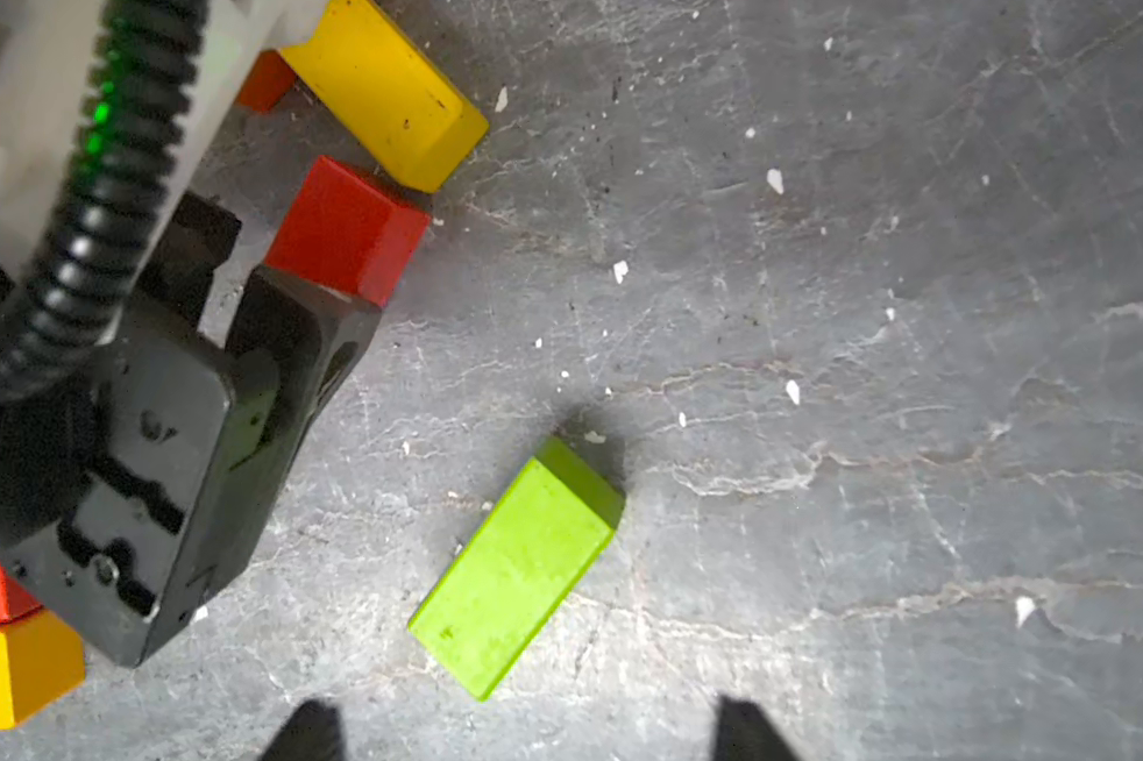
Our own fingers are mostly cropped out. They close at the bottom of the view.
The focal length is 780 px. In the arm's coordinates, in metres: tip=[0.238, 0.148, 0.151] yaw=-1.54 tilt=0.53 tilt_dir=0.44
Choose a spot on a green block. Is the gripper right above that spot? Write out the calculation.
Green block: pixel (527, 556)
Where the gripper would land: (656, 483)
Offset right in the picture ≈ -0.031 m
Offset up in the picture ≈ -0.015 m
Picture right, in the arm's axes = (cos(yaw), sin(yaw)) = (cos(-1.54), sin(-1.54)) = (0.031, -1.000)
Picture up, in the arm's axes = (-sin(yaw), cos(yaw)) = (1.000, 0.031)
Move = offset right × picture right + offset up × picture up = -0.031 × (0.031, -1.000) + (-0.015) × (1.000, 0.031) = (-0.016, 0.031) m
Target = tip + move = (0.238, 0.148) + (-0.016, 0.031) = (0.222, 0.179) m
Length of the move = √((-0.016)² + 0.031²) = 0.035 m
Lined up (within 0.02 m)? 0.035 ≥ 0.02, so no
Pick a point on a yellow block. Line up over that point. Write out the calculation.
Yellow block: pixel (364, 71)
Where the gripper would land: (656, 483)
Offset right in the picture ≈ -0.080 m
Offset up in the picture ≈ 0.111 m
Picture right, in the arm's axes = (cos(yaw), sin(yaw)) = (cos(-1.54), sin(-1.54)) = (0.031, -1.000)
Picture up, in the arm's axes = (-sin(yaw), cos(yaw)) = (1.000, 0.031)
Move = offset right × picture right + offset up × picture up = -0.080 × (0.031, -1.000) + 0.111 × (1.000, 0.031) = (0.109, 0.083) m
Target = tip + move = (0.238, 0.148) + (0.109, 0.083) = (0.347, 0.231) m
Length of the move = √(0.109² + 0.083²) = 0.137 m
Lined up to begin with (within 0.02 m)? 0.137 ≥ 0.02, so no
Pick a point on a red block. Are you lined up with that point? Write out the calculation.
Red block: pixel (349, 236)
Where the gripper would land: (656, 483)
Offset right in the picture ≈ -0.084 m
Offset up in the picture ≈ 0.067 m
Picture right, in the arm's axes = (cos(yaw), sin(yaw)) = (cos(-1.54), sin(-1.54)) = (0.031, -1.000)
Picture up, in the arm's axes = (-sin(yaw), cos(yaw)) = (1.000, 0.031)
Move = offset right × picture right + offset up × picture up = -0.084 × (0.031, -1.000) + 0.067 × (1.000, 0.031) = (0.064, 0.086) m
Target = tip + move = (0.238, 0.148) + (0.064, 0.086) = (0.302, 0.234) m
Length of the move = √(0.064² + 0.086²) = 0.107 m
Lined up (within 0.02 m)? 0.107 ≥ 0.02, so no
